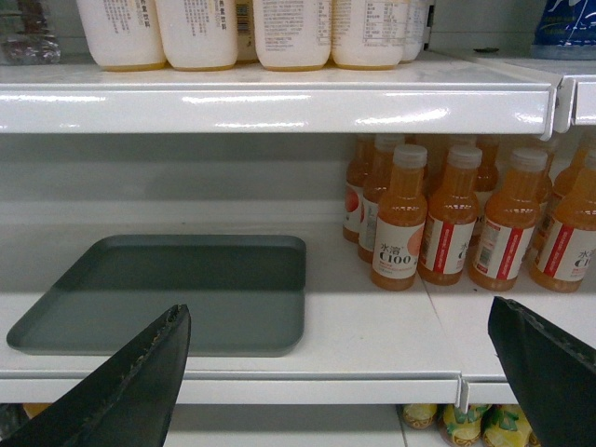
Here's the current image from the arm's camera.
What's the straight distance from point (477, 298) over to point (165, 422) (cm)? Round it.
Approximately 50 cm
What's the straight distance from point (509, 169) over to point (69, 419) (cm)? Round it.
Approximately 52 cm
What's the straight distance from point (368, 148) over to point (348, 60) (cm)? Round it.
Approximately 24 cm
Find the depth of point (477, 298). Use cm. Round it.
Approximately 51 cm
Let me know the depth of point (509, 169). Use cm. Round it.
Approximately 47 cm
camera to point (368, 148) distance pls
Use cm. Round it.
Approximately 55 cm
What depth would a depth sensor at the camera report for point (69, 419) (cm)? Round it.
Approximately 6 cm
